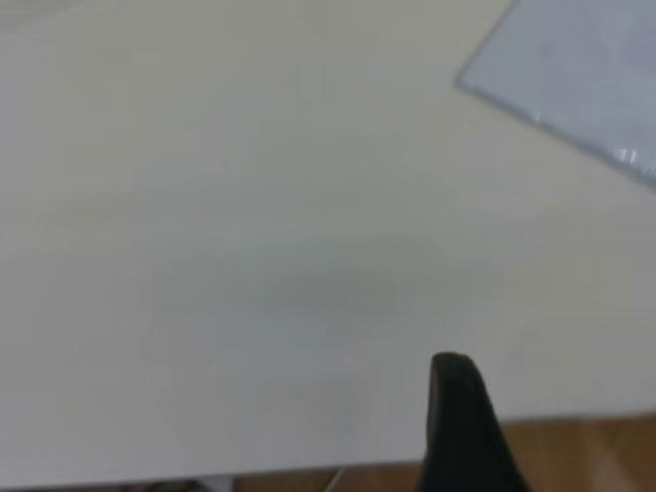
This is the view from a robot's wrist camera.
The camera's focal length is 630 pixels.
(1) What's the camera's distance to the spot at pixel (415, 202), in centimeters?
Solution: Approx. 54.8 cm
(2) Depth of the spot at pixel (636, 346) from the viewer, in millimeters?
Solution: Approx. 491 mm
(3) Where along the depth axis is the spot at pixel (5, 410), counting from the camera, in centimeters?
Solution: Approx. 47.5 cm
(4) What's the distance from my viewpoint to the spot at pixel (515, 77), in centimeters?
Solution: Approx. 60.1 cm
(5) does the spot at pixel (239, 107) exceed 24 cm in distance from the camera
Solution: Yes
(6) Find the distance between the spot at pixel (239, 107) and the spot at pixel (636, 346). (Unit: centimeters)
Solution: Approx. 40.0 cm
